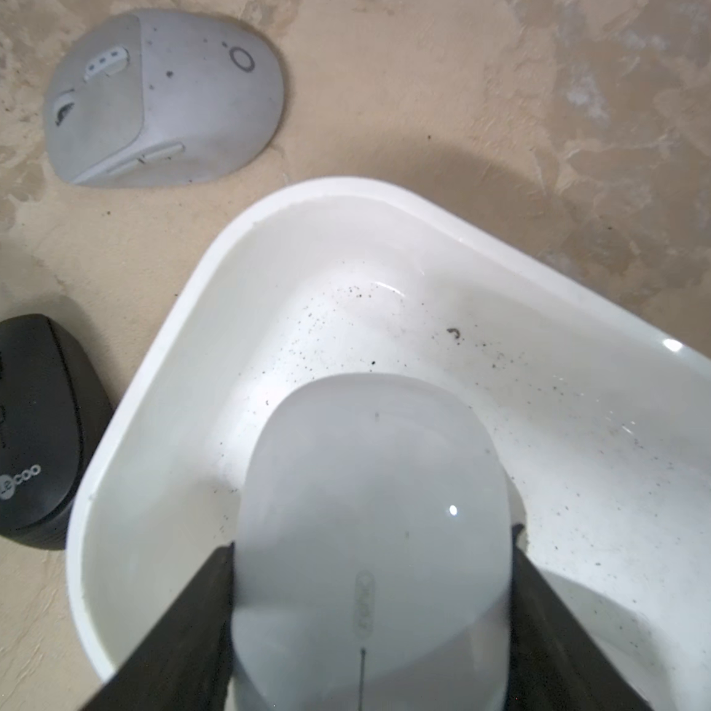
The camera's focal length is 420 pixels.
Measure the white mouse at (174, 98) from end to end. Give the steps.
Physical span ≈ 10.3 cm
Edges: (45, 98), (283, 98)
Span in pixels = 283 - 45 = 238 px
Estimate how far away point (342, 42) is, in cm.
19.8
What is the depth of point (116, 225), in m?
0.202
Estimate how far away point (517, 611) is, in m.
0.081
